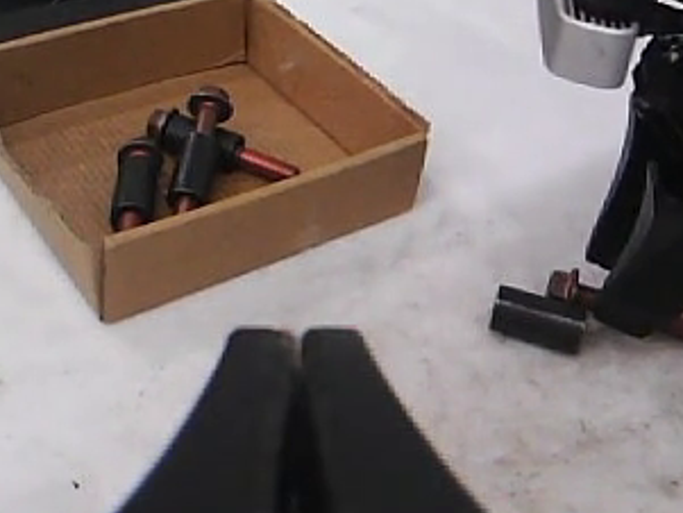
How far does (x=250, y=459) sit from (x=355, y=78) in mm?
437

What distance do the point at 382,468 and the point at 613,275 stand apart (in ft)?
1.115

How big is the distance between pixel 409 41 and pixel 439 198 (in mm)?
141

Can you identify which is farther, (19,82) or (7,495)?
(19,82)

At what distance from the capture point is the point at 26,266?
0.447 m

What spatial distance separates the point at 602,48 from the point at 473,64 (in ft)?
0.890

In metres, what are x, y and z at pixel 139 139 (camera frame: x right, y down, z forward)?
(-0.091, -0.052, 0.496)

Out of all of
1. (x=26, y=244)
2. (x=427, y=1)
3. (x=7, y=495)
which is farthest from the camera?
(x=427, y=1)

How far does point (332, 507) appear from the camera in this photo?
0.087 m

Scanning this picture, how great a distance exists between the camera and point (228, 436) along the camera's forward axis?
0.094 m

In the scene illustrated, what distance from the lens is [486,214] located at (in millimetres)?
504

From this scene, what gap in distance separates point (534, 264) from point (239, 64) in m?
0.196

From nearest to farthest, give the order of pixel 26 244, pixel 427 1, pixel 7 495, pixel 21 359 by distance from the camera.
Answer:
pixel 7 495, pixel 21 359, pixel 26 244, pixel 427 1

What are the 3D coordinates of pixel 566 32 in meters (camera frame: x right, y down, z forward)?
(0.068, -0.067, 0.337)

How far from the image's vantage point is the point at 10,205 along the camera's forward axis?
0.474 metres

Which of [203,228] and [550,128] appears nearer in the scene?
[203,228]

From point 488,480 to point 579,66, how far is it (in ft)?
0.465

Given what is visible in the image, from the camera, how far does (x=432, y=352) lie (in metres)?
0.435

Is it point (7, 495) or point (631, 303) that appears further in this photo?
point (631, 303)

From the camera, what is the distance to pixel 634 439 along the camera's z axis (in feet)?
1.355

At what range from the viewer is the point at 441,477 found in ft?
0.296

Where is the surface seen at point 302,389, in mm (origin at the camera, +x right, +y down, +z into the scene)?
(-4, 12, 103)

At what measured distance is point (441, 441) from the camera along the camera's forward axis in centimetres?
40.3
